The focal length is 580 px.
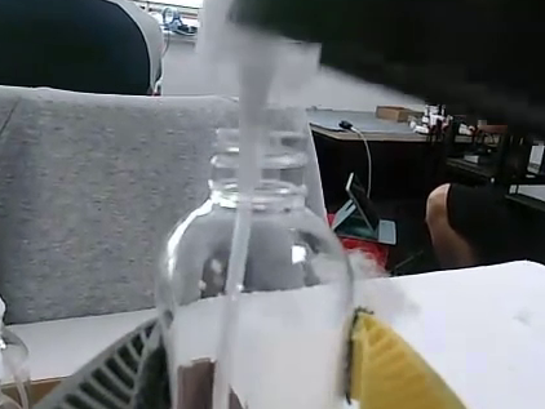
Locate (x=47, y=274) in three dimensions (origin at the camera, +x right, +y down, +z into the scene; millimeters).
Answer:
(-210, 65, 533)

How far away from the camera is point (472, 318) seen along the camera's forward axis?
57.1 centimetres

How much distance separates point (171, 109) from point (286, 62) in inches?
17.55

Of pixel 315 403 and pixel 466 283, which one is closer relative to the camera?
pixel 315 403

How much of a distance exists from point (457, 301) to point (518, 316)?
2.23 inches

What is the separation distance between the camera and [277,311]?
11.4 cm

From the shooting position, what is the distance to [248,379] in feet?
0.377

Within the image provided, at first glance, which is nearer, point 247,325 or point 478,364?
point 247,325

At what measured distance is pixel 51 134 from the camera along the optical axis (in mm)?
492

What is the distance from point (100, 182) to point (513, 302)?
43.1cm

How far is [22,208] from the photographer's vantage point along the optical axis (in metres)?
0.506

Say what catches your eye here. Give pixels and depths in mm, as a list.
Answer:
- bottle [258, 274]: 112 mm

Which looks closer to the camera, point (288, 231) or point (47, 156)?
point (288, 231)

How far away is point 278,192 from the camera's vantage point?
0.367 feet

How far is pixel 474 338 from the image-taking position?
532 mm

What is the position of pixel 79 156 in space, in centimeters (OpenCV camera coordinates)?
(-17.1, -4.2, 51.0)

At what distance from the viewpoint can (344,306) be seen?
0.395ft

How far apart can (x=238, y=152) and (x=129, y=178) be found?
44.7cm
